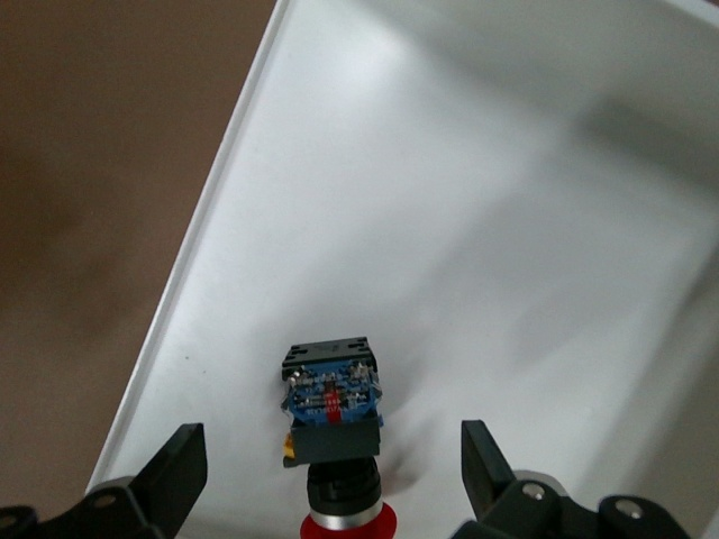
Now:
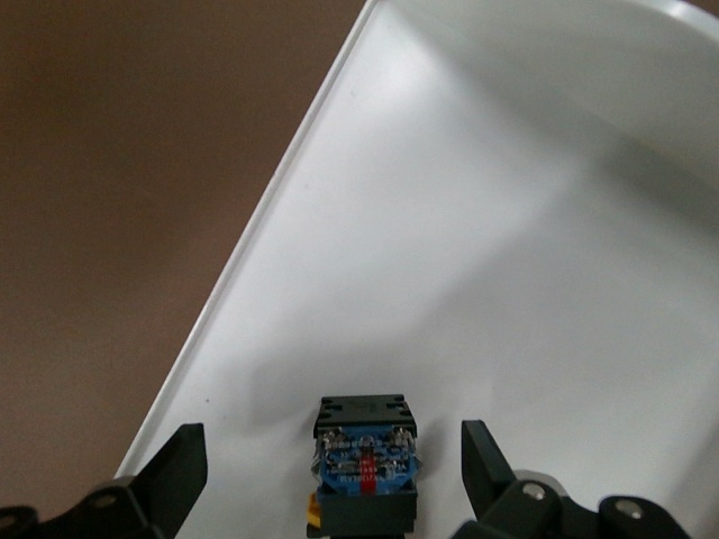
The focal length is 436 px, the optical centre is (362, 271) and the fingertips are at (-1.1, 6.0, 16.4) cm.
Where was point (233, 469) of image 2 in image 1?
[216, 417]
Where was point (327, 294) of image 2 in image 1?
[288, 250]
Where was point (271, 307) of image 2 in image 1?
[236, 265]
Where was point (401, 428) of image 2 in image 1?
[360, 362]
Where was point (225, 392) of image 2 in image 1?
[202, 349]
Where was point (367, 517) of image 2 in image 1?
[336, 444]
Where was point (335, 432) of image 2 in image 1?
[299, 371]
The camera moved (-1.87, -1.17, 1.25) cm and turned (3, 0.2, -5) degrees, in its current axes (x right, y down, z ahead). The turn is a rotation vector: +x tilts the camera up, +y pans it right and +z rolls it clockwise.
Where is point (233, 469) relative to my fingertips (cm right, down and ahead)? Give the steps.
Same point in image 1: (216, 417)
Lens distortion: small
Without the rotation = (216, 417) rotated by (-3, -0.2, 5) degrees = (198, 429)
Shift in y = 429 - 469 = -40 px
Pixels from centre = 429 - 271 = 158 px
Depth = (focal length × move down - pixels from centre × move ahead) / shift = (436 × (-1.17) - 158 × 1.25) / (-40) = (-510.12 - 197.5) / (-40) = -707.62 / (-40) = 17.7 cm
Right of the camera = (x - centre x) × depth / focal length = (233 - 362) × 17.7 / 436 = -5.2 cm
Down from the camera = (y - centre y) × depth / focal length = (469 - 271) × 17.7 / 436 = 8.0 cm
From the fingertips = (right, down, depth) - fingertips = (-5.2, 8.0, 17.7) - (-1.1, 6.0, 16.4) = (-4.1, 2.0, 1.3) cm
Between the fingers? no
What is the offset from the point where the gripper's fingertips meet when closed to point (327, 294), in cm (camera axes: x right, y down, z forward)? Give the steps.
Same point in image 1: (288, 250)
Lens distortion: small
Without the rotation = (288, 250) rotated by (-3, -0.2, 5) degrees = (288, 266)
Shift in x = 288 - 327 = -39 px
Pixels from centre = 288 - 362 = -74 px
Depth = (focal length × move right - pixels from centre × move ahead) / shift = (436 × (-1.87) - (-74) × 1.25) / (-39) = (-815.32 - (-92.5)) / (-39) = -722.82 / (-39) = 18.5 cm
Right of the camera = (x - centre x) × depth / focal length = (327 - 362) × 18.5 / 436 = -1.5 cm
Down from the camera = (y - centre y) × depth / focal length = (294 - 271) × 18.5 / 436 = 1.0 cm
From the fingertips = (right, down, depth) - fingertips = (-1.5, 1.0, 18.5) - (-1.1, 6.0, 16.4) = (-0.4, -5.0, 2.1) cm
Between the fingers? no
